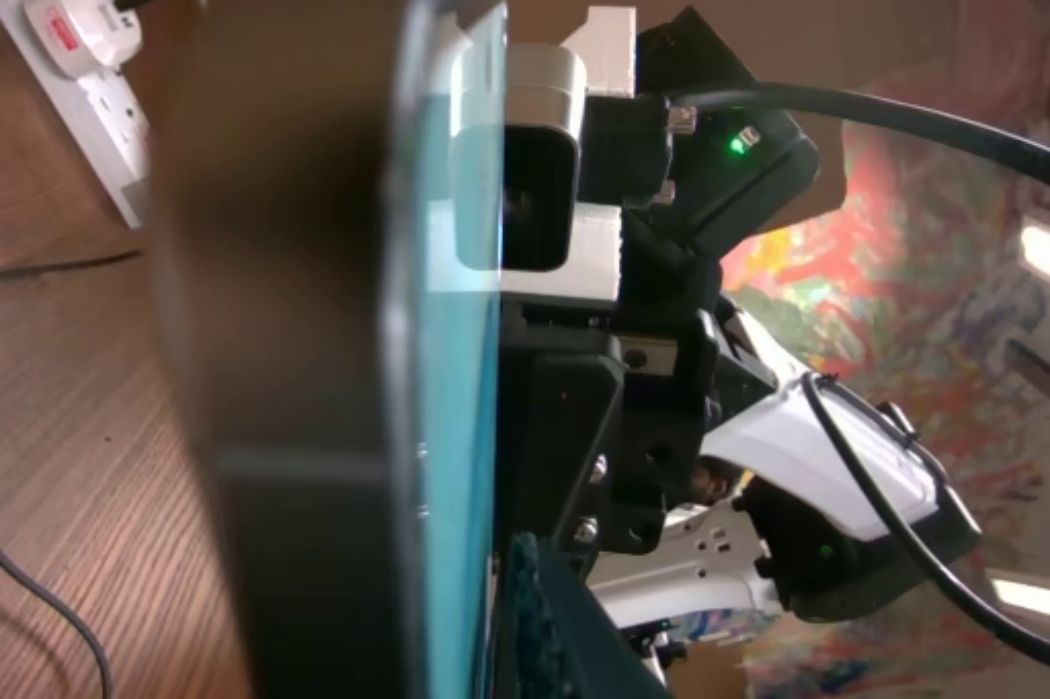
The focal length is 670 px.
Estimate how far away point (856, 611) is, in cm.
40.3
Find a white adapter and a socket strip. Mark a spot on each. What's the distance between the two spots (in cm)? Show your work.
White adapter: pixel (91, 31), depth ≈ 37.9 cm
Socket strip: pixel (95, 101), depth ≈ 41.5 cm
Gap across the image ≈ 3.3 cm
Depth gap = 41.5 − 37.9 = 3.6 cm
Distance = √(gap across the image² + depth gap²) = √(3.3² + 3.6²) = 4.9 cm
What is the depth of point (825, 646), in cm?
344.8
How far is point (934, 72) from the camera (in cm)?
219.6
